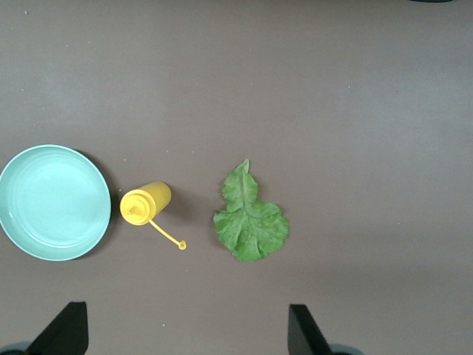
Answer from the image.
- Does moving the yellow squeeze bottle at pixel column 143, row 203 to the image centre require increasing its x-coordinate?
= yes
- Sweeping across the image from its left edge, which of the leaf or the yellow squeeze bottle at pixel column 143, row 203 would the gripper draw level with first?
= the yellow squeeze bottle
